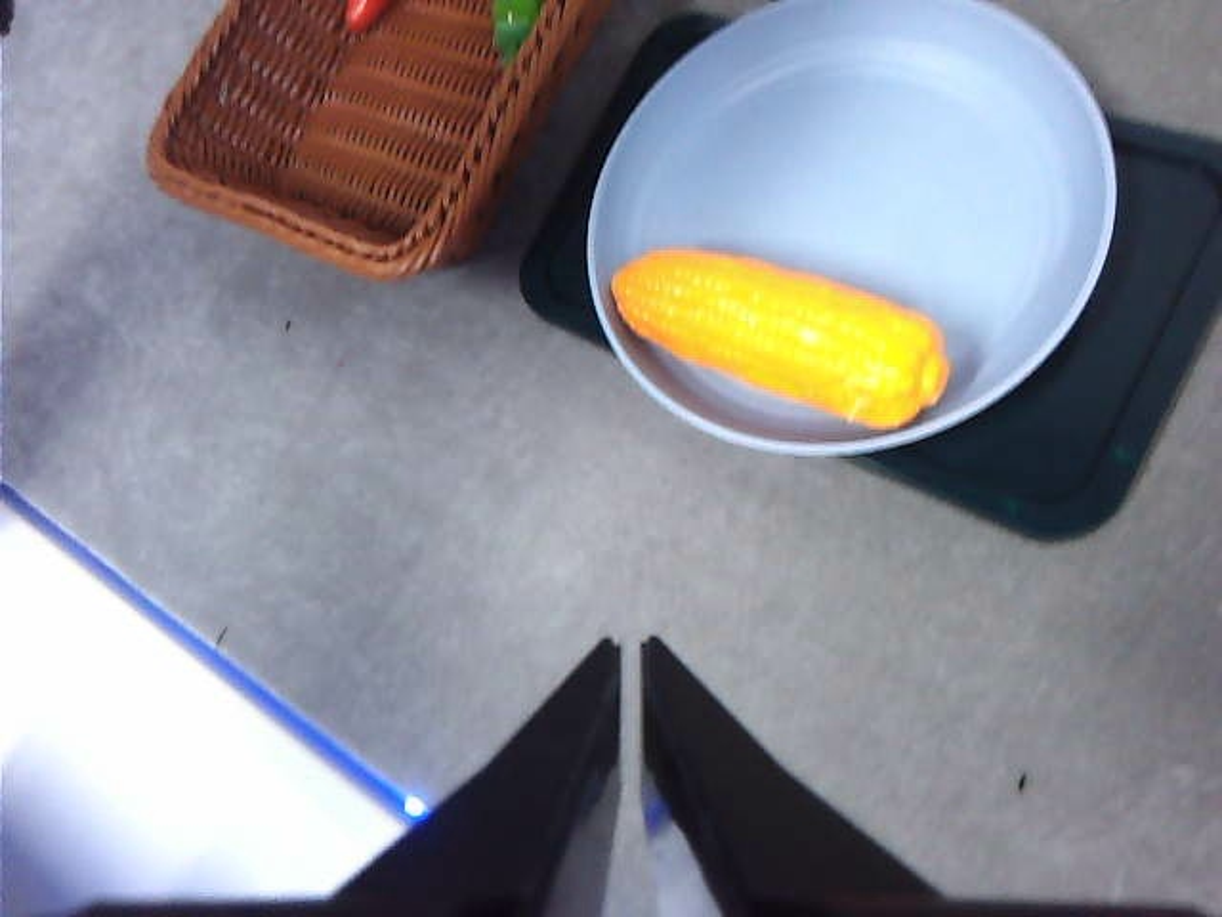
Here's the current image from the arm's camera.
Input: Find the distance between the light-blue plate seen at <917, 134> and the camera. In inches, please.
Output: 14.1 in
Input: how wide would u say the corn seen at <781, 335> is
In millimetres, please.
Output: 46 mm
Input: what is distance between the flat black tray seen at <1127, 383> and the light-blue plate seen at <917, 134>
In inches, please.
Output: 5.2 in
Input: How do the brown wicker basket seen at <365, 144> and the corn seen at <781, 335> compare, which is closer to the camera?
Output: the corn
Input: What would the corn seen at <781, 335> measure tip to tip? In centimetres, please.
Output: 13.9 cm
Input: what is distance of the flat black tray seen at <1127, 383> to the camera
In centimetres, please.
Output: 31.3 cm
